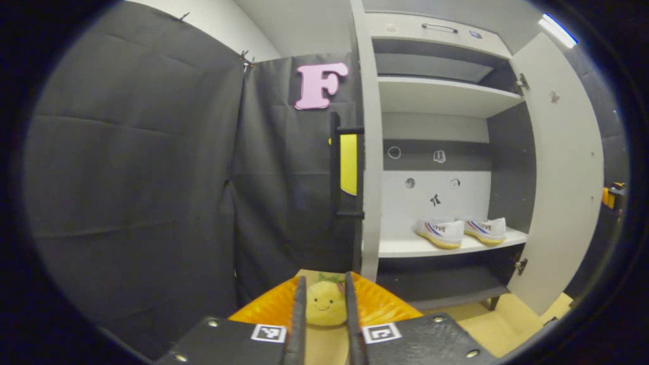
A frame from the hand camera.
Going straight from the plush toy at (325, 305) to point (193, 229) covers 727 mm.
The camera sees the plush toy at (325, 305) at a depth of 622 mm.
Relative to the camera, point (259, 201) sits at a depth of 1112 mm.
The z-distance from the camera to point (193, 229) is 826 mm.
